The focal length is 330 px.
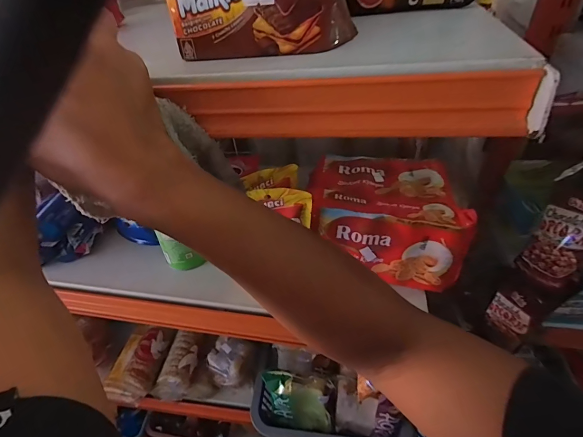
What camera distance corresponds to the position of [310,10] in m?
0.220

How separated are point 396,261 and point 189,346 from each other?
45.1cm

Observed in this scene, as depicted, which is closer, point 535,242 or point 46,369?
point 46,369

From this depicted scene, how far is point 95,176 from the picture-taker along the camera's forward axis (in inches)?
6.83

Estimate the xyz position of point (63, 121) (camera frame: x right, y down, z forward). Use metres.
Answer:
(-0.117, -0.050, 0.165)

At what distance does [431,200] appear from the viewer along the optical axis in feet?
1.407

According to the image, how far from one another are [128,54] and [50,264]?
16.30 inches

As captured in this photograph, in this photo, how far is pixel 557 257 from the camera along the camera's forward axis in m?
0.485

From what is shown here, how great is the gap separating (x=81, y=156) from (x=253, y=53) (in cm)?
14.0

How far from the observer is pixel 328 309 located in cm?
21.1

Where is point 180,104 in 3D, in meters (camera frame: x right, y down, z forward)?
(-0.076, -0.078, 0.223)

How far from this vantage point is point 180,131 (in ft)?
0.730

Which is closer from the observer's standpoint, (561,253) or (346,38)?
(346,38)

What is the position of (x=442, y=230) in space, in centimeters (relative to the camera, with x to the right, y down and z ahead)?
(16.8, 1.4, 38.1)

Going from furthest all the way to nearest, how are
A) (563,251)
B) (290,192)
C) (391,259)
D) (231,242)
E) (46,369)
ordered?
(563,251) → (391,259) → (290,192) → (231,242) → (46,369)

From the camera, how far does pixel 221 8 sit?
0.225 meters

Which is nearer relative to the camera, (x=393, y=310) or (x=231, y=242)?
(x=231, y=242)

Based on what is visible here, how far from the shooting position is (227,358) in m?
0.626

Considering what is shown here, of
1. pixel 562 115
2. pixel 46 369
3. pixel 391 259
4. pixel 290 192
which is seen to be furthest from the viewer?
pixel 562 115

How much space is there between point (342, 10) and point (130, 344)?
75.2cm

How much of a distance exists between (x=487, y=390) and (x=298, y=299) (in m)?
0.121

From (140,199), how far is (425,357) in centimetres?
20.4

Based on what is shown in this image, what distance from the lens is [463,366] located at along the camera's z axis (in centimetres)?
21.2
